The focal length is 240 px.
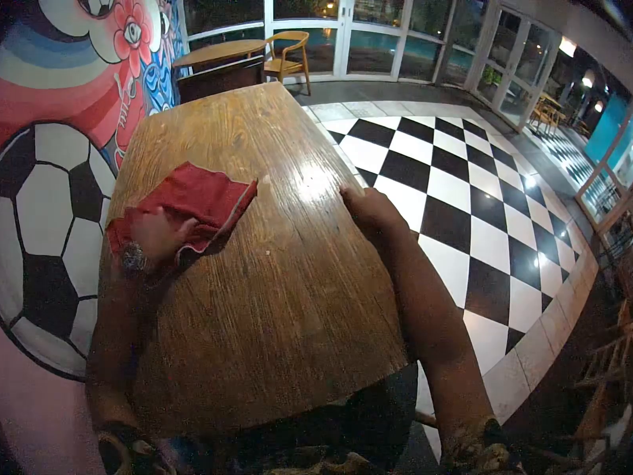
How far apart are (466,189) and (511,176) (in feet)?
2.402

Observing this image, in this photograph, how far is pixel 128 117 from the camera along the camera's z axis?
0.645 metres

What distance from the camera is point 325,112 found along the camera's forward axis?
2.124 meters

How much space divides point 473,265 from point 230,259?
1.484 meters

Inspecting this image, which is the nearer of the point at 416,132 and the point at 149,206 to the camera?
the point at 149,206

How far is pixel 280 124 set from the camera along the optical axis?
2.201 ft

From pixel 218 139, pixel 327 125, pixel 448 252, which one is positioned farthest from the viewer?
pixel 327 125

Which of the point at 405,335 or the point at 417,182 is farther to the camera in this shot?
the point at 417,182

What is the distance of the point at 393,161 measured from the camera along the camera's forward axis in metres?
1.764

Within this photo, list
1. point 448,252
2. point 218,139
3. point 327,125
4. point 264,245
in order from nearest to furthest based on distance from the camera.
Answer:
1. point 264,245
2. point 218,139
3. point 448,252
4. point 327,125

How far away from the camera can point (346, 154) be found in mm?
1730

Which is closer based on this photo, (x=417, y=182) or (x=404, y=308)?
(x=404, y=308)

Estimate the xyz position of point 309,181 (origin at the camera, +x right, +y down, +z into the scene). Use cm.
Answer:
(-1.5, -12.5, 53.5)

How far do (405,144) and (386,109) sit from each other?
22.31 inches

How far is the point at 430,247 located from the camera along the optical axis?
1311 millimetres

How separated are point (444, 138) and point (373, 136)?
0.762m

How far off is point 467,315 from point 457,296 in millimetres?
126

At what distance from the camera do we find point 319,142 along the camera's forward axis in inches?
24.62

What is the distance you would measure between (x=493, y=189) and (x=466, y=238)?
0.669 metres

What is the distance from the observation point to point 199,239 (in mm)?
421

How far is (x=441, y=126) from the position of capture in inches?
83.83

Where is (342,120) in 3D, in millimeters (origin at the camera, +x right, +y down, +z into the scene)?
(237, -1062, 2028)

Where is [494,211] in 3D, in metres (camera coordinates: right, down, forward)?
(1.457, -0.221, 1.590)
